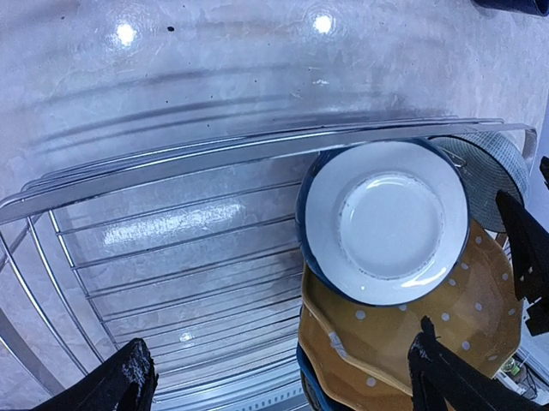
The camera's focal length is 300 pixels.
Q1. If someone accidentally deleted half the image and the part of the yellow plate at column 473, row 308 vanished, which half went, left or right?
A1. right

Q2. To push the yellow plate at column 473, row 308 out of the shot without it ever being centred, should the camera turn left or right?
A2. left

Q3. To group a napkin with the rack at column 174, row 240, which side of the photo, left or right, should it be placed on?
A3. left

